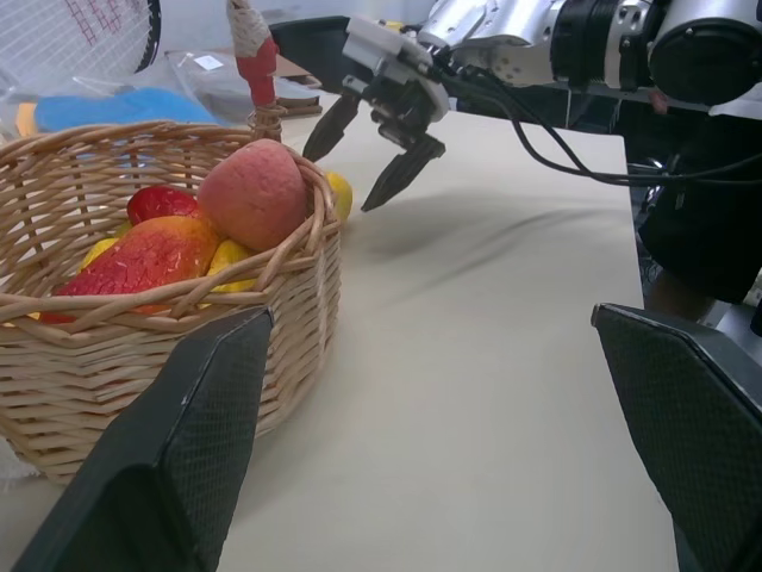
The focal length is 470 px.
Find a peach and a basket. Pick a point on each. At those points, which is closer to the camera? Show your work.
Peach: at (253, 196), depth ≈ 24.5 cm
Basket: at (69, 375), depth ≈ 15.7 cm
Compare the depths: 15.7 < 24.5
Closer: basket
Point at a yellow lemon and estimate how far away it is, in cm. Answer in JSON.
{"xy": [231, 247], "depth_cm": 25.0}
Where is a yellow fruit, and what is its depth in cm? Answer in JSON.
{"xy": [342, 190], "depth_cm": 37.2}
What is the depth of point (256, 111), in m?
0.293
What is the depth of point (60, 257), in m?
0.275
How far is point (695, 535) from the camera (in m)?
0.069
